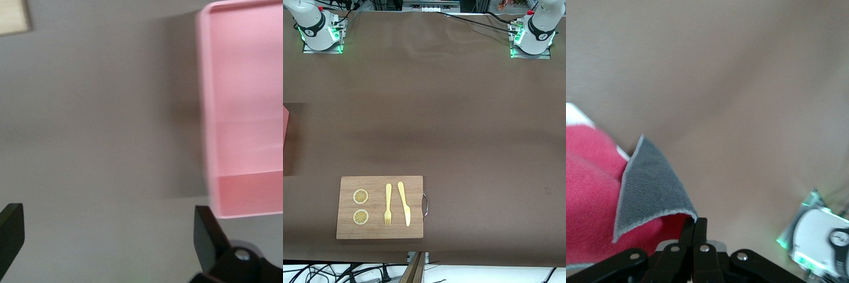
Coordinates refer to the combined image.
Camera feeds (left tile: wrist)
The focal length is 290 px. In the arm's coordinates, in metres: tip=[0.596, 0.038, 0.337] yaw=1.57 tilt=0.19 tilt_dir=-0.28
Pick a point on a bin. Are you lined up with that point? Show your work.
Bin: at (279, 97)
Where the gripper would land: (133, 81)
Gap right in the picture ≈ 0.246 m
Gap up in the picture ≈ -0.028 m
Picture right, in the arm's axes = (cos(yaw), sin(yaw)) = (cos(1.57), sin(1.57)) = (0.001, 1.000)
Picture up, in the arm's axes = (-sin(yaw), cos(yaw)) = (-1.000, 0.001)
Move = gap right · picture right + gap up · picture up = 0.246 · (0.001, 1.000) + (-0.028) · (-1.000, 0.001) = (0.028, 0.246) m
New position = tip + move = (0.596, 0.038) + (0.028, 0.246) = (0.624, 0.284) m
Length of the move = √(0.028² + 0.246²) = 0.248 m
Lined up (within 0.02 m)? 0.248 ≥ 0.02, so no
